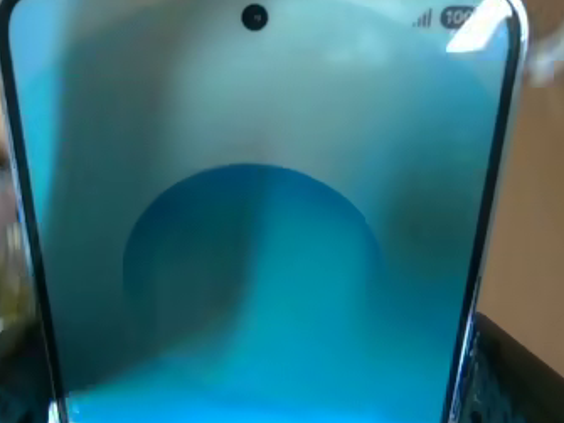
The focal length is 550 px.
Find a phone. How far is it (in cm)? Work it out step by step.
Pixel: (260, 113)
Edges: (21, 210), (490, 210)
Size in the image = 490 - 21 = 469 px
Real size ≈ 6.8 cm
Distance = focal length * real size / size in the image = 550 * 6.8 / 469 = 8.0 cm
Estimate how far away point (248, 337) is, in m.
0.087
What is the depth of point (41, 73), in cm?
7.4
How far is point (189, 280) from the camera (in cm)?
8.3
